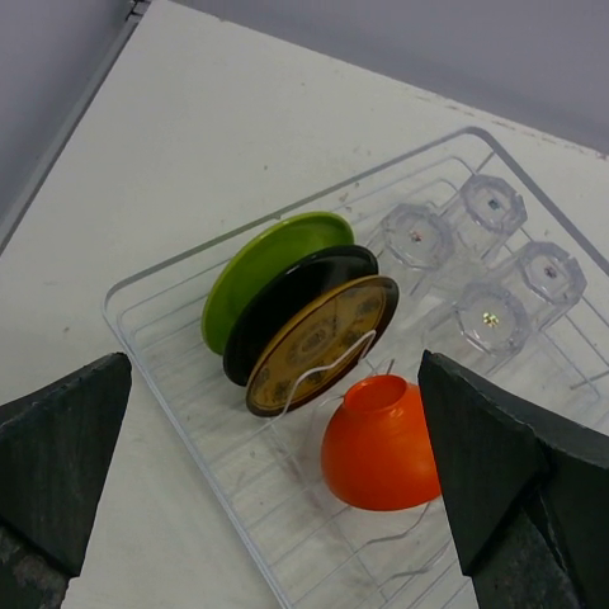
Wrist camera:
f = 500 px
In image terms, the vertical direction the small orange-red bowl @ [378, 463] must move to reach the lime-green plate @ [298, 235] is up.
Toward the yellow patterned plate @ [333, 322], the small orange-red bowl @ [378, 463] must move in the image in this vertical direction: up.
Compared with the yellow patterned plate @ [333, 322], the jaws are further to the left in the image.
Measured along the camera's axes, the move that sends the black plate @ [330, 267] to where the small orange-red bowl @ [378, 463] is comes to 3.1 cm right, 13.2 cm down and 2.1 cm back.
